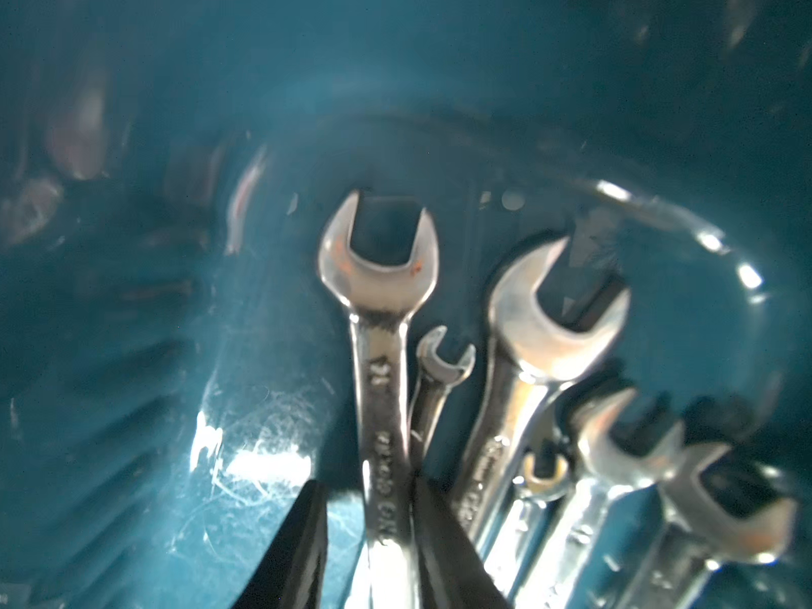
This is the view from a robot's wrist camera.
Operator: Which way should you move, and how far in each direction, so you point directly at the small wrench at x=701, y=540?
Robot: Right 8.9 centimeters, down 0.5 centimeters
